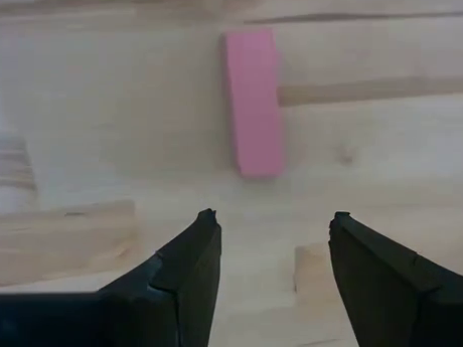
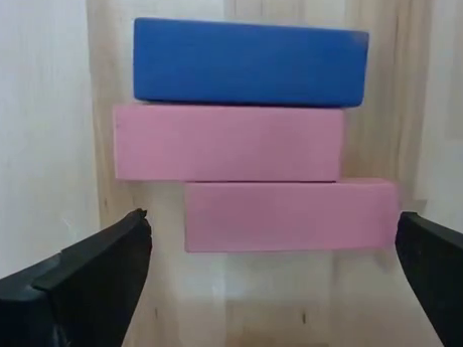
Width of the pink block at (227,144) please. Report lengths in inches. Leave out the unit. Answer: 0.9
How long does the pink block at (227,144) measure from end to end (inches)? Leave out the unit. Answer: 2.9
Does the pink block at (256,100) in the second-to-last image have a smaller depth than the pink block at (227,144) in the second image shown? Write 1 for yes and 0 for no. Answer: 0
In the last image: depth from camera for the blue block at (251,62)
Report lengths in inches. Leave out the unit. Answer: 4.1
